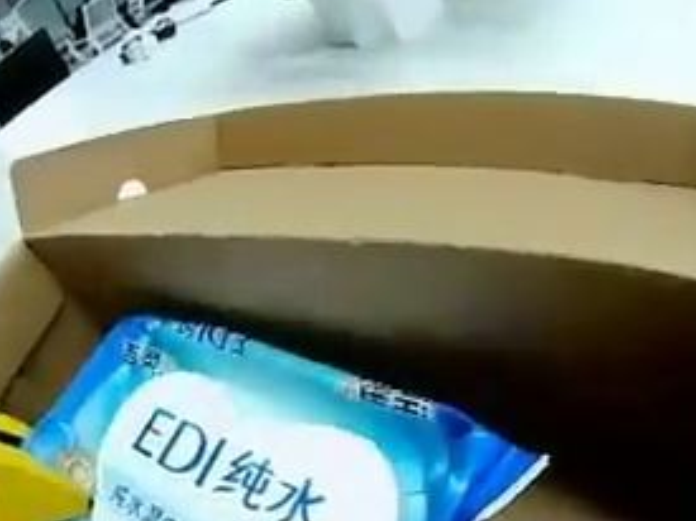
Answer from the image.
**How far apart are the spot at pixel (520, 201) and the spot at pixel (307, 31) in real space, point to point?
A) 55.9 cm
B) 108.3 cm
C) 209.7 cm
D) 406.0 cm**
A

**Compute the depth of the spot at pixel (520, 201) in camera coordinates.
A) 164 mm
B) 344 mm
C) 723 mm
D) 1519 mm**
A

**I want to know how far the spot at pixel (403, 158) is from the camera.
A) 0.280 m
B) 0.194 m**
A

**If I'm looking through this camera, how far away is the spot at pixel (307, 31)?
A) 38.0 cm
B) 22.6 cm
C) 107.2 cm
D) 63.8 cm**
D

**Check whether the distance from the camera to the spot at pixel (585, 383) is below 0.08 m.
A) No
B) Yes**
A

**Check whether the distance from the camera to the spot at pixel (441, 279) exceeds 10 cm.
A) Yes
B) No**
A

